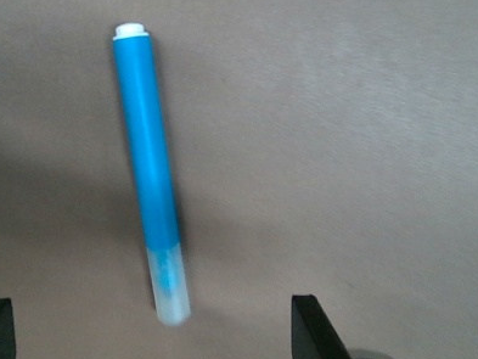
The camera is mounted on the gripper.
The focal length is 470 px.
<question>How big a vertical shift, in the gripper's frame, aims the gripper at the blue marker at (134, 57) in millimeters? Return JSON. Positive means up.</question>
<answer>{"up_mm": 86}</answer>
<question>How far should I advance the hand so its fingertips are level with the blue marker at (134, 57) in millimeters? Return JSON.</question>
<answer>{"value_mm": 30}</answer>
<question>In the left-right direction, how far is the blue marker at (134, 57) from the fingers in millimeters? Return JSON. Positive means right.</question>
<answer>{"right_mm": -8}</answer>
